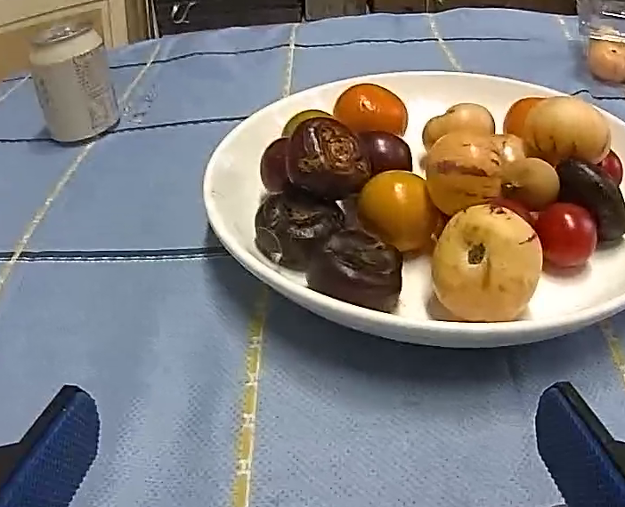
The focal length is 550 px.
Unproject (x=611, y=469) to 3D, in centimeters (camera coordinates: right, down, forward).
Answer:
(5.1, 3.8, 7.9)

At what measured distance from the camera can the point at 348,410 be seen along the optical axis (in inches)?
8.10

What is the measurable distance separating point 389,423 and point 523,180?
0.420 ft

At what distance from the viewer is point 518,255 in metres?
0.197

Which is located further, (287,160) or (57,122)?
(57,122)

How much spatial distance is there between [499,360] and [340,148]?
0.398 ft

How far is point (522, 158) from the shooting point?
0.809ft

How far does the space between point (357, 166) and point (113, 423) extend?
6.26 inches

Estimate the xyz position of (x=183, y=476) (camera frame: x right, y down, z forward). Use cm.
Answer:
(-4.8, 8.3, 18.7)

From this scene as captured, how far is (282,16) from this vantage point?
1.311 meters

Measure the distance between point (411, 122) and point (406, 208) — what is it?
0.469ft

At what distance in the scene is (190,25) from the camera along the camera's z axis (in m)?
1.315

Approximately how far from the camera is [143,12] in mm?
1205

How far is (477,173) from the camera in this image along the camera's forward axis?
21.7 centimetres

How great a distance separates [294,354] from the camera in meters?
0.230

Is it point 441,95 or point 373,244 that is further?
point 441,95

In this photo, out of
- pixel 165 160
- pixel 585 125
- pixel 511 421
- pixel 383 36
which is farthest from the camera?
pixel 383 36

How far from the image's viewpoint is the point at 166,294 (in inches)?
10.47

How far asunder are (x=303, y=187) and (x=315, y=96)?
0.130 m

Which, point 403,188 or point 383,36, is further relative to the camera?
point 383,36

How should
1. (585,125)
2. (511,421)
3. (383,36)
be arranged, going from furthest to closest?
(383,36), (585,125), (511,421)

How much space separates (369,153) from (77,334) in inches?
6.81

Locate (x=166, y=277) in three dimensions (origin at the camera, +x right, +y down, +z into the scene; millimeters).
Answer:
(-75, 13, 275)
